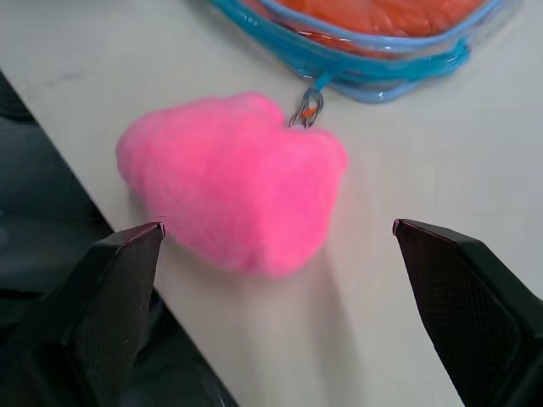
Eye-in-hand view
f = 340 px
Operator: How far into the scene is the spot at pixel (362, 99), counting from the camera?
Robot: roughly 188 millimetres
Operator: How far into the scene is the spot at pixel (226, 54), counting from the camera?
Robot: roughly 206 millimetres
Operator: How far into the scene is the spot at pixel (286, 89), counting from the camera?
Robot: roughly 187 millimetres
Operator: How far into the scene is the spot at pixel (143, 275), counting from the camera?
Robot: roughly 87 millimetres
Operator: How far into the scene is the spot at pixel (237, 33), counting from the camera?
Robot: roughly 211 millimetres
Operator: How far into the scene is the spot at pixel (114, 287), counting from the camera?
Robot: roughly 69 millimetres
